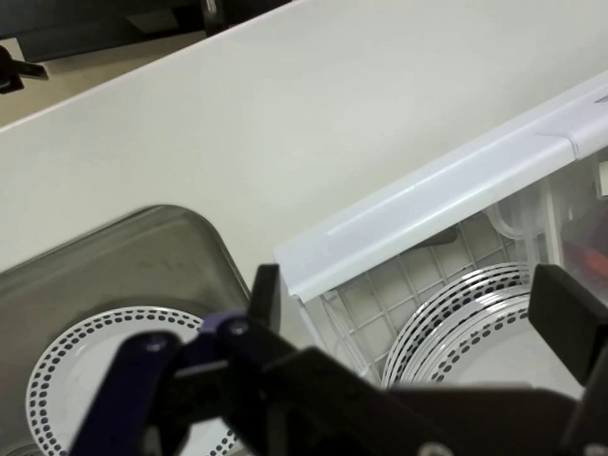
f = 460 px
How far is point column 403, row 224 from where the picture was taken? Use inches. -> 12.2in.
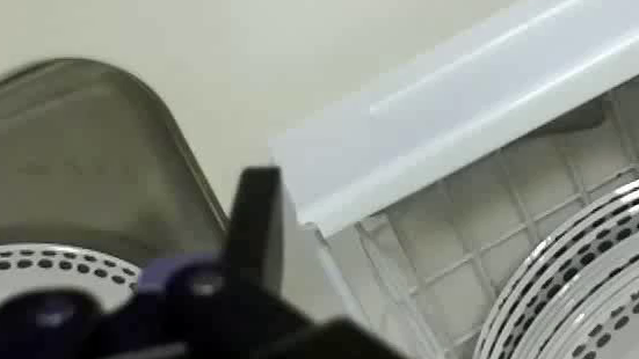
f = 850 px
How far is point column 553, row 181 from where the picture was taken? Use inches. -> 18.2in.
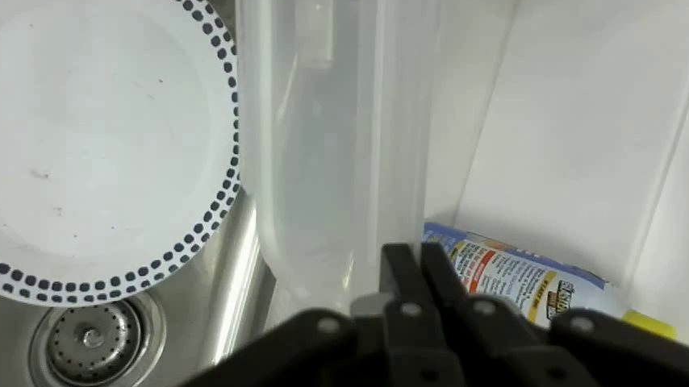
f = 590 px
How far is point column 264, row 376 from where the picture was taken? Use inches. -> 4.0in.
